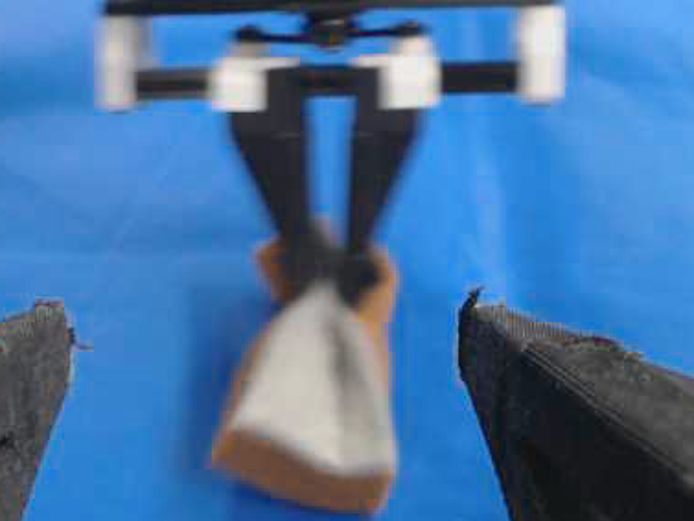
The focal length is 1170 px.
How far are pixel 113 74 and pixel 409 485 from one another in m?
0.17

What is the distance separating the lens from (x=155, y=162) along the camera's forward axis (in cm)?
49.0

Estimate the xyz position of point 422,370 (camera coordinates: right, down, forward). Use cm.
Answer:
(2.7, 4.0, 42.9)

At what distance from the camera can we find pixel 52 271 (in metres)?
0.45

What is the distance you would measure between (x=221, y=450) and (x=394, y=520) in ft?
0.23

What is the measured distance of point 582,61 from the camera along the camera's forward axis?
544 millimetres

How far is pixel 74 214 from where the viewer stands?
18.52 inches

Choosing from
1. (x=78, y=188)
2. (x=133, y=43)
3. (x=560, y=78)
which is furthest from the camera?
(x=560, y=78)

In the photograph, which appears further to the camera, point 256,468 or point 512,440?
point 256,468

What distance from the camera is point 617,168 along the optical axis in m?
0.50

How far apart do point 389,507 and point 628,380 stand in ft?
0.91

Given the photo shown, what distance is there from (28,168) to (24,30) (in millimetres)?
89

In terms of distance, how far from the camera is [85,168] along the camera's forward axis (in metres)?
0.49

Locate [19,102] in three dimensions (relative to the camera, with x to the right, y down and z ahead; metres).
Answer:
(-0.144, -0.070, 0.509)

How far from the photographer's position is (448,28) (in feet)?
1.81

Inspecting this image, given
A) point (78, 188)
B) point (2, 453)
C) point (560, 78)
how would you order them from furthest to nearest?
point (560, 78) > point (78, 188) > point (2, 453)

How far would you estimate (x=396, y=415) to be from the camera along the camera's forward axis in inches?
16.40

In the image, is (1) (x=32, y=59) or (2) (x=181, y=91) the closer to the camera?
(2) (x=181, y=91)

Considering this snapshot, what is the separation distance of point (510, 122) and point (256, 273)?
13.8 centimetres

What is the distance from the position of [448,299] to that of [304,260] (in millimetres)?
98

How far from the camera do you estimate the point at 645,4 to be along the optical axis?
1.877 feet

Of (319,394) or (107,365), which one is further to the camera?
(107,365)

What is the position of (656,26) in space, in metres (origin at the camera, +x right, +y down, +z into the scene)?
(0.144, -0.109, 0.562)
